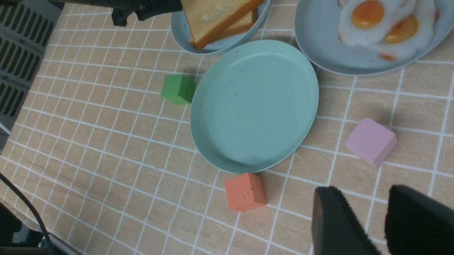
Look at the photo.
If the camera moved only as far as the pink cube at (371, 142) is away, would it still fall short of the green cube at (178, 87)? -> yes
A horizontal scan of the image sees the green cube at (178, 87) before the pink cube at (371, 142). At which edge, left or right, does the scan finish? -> right
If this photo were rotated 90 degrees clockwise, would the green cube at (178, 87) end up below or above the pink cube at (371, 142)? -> above
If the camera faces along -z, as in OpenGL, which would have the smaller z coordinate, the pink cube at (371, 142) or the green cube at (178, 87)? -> the green cube
